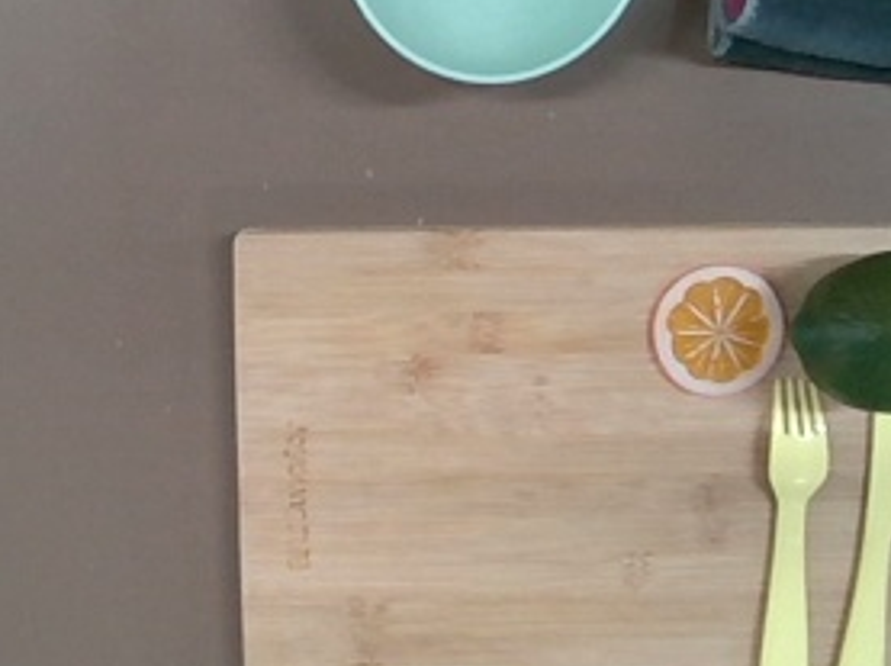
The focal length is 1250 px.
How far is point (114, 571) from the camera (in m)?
0.589
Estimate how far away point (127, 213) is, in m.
0.560
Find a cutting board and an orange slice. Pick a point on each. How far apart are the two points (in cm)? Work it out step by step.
Cutting board: at (503, 532), depth ≈ 56.9 cm
Orange slice: at (718, 326), depth ≈ 54.5 cm
Offset in the image plane ≈ 13.1 cm
Depth offset = 56.9 − 54.5 = 2.4 cm
Straight-line distance = √(offset in the image plane² + depth offset²) = √(13.1² + 2.4²) = 13.3 cm
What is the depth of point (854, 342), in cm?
50.3
